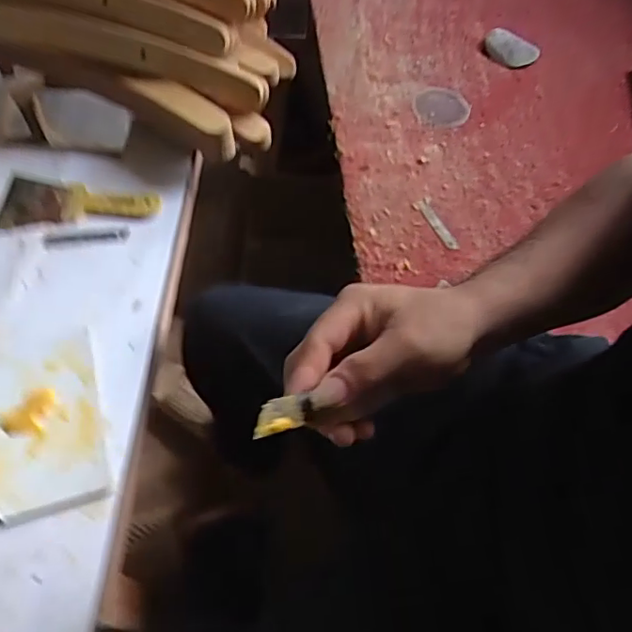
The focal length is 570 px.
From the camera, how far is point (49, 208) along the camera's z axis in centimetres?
70.6

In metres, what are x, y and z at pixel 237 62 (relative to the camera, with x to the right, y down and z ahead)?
(-0.105, -0.340, 0.767)

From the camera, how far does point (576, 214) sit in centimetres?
42.3

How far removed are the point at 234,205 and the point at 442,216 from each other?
44.1 centimetres

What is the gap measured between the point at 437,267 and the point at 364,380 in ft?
1.649

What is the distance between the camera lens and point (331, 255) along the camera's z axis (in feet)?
4.025

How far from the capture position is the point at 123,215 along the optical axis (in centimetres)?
70.9

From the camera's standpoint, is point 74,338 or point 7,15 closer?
point 74,338

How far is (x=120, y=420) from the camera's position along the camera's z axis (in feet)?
1.895

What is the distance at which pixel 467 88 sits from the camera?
1.003m

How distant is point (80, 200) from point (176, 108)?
0.542 feet

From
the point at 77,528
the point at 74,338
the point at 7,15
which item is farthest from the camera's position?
the point at 7,15

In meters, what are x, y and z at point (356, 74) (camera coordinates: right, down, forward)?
(0.071, -0.418, 0.991)

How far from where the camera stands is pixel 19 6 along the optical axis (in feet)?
2.281

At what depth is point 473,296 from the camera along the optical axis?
0.357 metres

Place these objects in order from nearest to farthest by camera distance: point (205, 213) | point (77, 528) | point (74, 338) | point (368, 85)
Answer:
1. point (77, 528)
2. point (74, 338)
3. point (368, 85)
4. point (205, 213)

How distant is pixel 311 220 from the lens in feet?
3.812

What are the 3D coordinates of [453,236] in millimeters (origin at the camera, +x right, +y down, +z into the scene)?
(197, -114, 818)

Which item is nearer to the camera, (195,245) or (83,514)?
(83,514)

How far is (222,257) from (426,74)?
51.5 cm

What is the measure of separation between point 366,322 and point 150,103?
540mm

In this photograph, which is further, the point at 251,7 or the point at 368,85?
the point at 368,85

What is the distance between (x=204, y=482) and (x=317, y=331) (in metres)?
0.753
